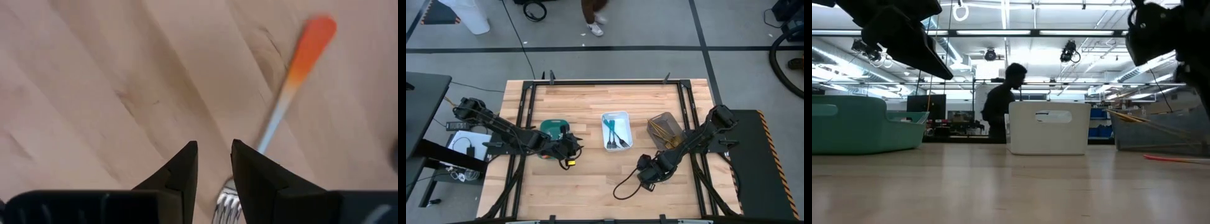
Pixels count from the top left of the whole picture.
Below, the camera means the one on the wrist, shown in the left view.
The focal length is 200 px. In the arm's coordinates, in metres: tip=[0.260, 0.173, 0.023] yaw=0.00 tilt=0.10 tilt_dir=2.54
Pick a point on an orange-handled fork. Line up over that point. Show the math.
Orange-handled fork: at (292, 81)
Spot straight below the gripper: (217, 126)
Gap right in the picture: about 0.048 m
Gap up in the picture: about 0.031 m
Picture right, in the arm's axes = (cos(yaw), sin(yaw)) = (cos(0.00), sin(0.00)) = (1.000, 0.000)
Picture up, in the arm's axes = (-sin(yaw), cos(yaw)) = (0.000, 1.000)
Move = gap right * picture right + gap up * picture up = 0.048 * (1.000, 0.000) + 0.031 * (0.000, 1.000) = (0.048, 0.031) m
Goal = tip + move = (0.260, 0.173) + (0.048, 0.031) = (0.308, 0.204) m
Length of the move = sqrt(0.048^2 + 0.031^2) = 0.057 m
Lined up to begin with (within 0.02 m)? 0.057 >= 0.02, so no
